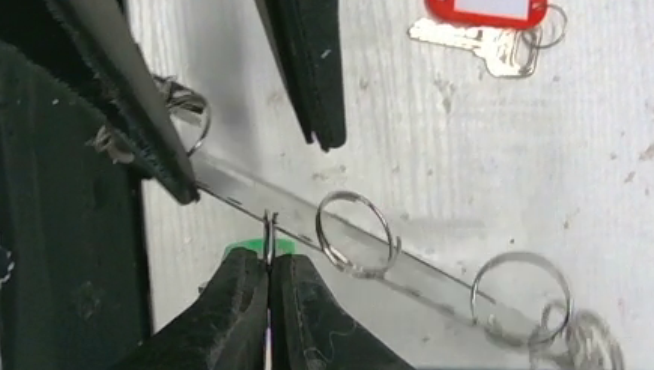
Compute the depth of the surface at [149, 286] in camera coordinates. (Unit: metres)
Around 0.269 metres

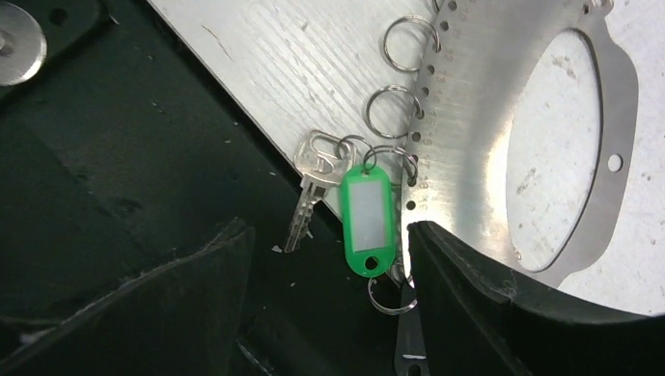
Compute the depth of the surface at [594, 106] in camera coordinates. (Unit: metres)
Around 0.198 metres

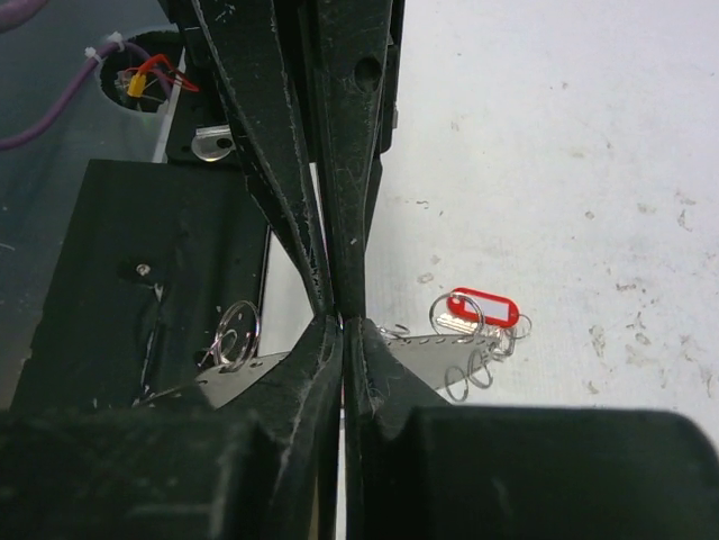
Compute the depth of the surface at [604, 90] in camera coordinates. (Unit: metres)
Around 0.438 metres

